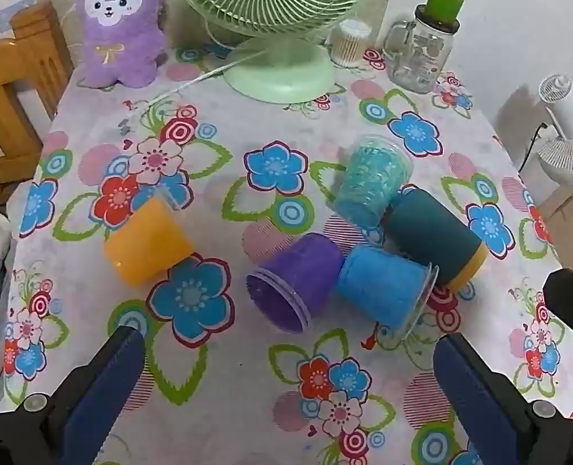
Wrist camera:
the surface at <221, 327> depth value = 0.313 metres
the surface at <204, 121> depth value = 0.438 metres
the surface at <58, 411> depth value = 0.065 metres
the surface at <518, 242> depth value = 0.398 metres
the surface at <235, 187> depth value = 0.390 metres
